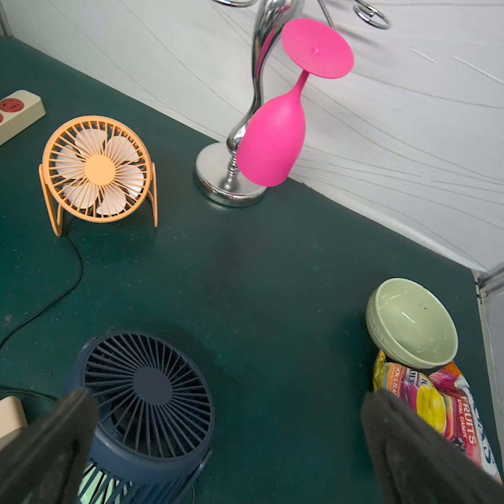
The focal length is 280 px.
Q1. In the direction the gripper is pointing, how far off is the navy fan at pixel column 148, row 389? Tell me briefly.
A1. 0.104 m ahead.

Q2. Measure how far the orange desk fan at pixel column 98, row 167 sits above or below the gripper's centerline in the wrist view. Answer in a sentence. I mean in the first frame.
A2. Moving 0.005 m up aligns it.

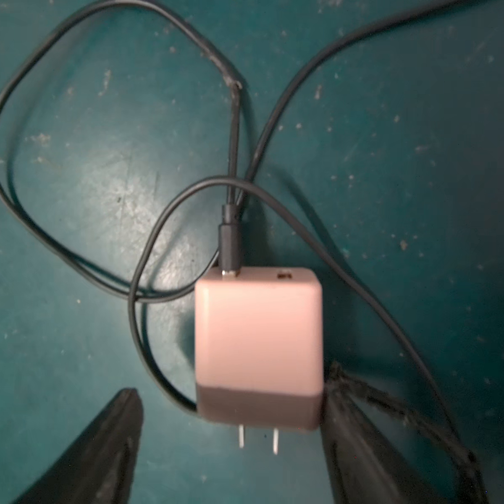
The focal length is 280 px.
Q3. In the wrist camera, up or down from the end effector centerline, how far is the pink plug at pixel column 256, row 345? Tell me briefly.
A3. Just 0.026 m up.

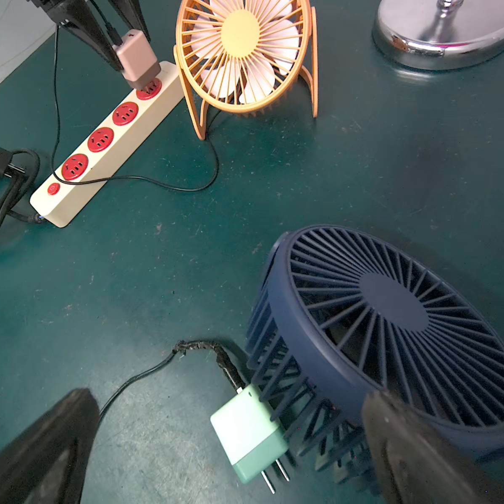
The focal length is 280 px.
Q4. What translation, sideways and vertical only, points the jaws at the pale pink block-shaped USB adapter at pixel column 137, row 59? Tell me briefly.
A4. 0.102 m to the left and 0.123 m up, roughly.

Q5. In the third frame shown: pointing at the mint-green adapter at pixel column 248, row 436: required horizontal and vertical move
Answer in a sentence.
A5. I'd say 0.017 m to the right and 0.114 m down.

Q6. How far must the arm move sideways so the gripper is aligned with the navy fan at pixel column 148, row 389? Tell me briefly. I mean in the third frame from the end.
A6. Roughly 0.066 m to the left.

